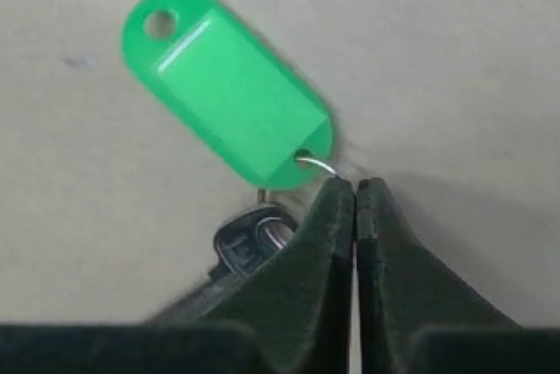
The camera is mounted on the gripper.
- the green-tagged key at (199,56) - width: 1 in.
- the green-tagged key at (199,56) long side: 2 in.
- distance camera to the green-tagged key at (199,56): 6 in.
